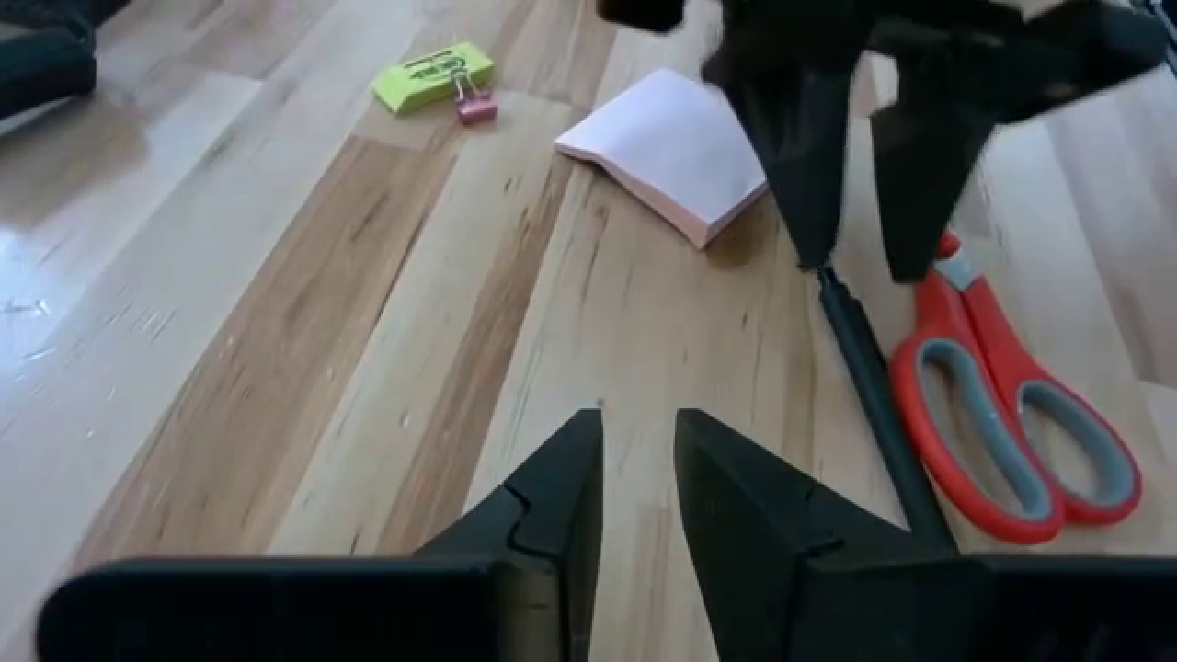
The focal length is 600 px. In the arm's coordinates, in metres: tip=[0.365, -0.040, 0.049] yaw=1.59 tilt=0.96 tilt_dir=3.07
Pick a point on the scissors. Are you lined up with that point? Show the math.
Scissors: at (1003, 433)
Where the gripper would land if lowered vertically: (601, 539)
Gap right in the image ≈ 0.127 m
Gap up in the image ≈ 0.035 m
Image right, in the arm's axes = (cos(yaw), sin(yaw)) = (cos(1.59), sin(1.59)) = (-0.019, 1.000)
Image up, in the arm's axes = (-sin(yaw), cos(yaw)) = (-1.000, -0.019)
Move = gap right × image right + gap up × image up = 0.127 × (-0.019, 1.000) + 0.035 × (-1.000, -0.019) = (-0.037, 0.126) m
Target = tip + move = (0.365, -0.040) + (-0.037, 0.126) = (0.328, 0.086) m
Length of the move = √((-0.037)² + 0.126²) = 0.131 m
Lined up (within 0.02 m)? 0.131 ≥ 0.02, so no
